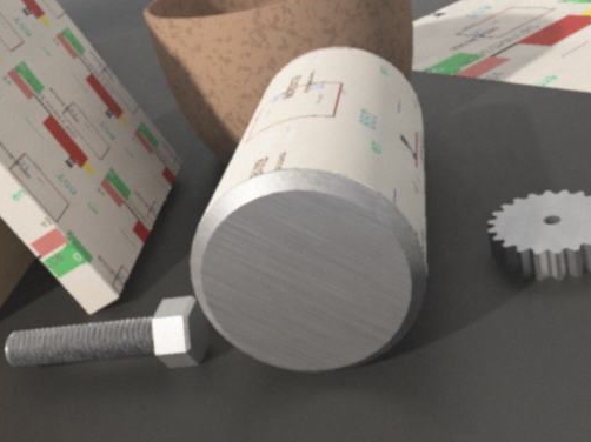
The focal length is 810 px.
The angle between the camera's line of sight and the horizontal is 26°.
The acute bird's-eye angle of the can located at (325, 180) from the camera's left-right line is 82°.
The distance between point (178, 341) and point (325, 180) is 8 cm.
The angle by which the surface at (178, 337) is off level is 60°.
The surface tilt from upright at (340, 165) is 63°.
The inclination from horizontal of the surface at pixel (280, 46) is 88°.
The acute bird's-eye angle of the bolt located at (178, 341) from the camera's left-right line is 10°.
